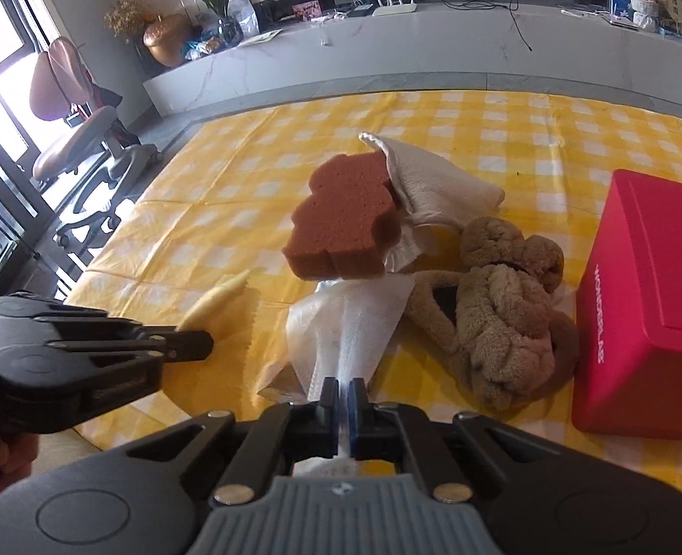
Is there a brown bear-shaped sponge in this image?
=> Yes
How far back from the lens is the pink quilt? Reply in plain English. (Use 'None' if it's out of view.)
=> None
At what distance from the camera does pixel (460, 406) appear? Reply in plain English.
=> Pixel (460, 406) sits about 22.9 cm away.
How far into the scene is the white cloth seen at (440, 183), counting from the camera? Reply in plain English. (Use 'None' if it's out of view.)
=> That's 26.8 cm.
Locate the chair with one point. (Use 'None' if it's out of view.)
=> (78, 128)
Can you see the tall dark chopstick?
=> No
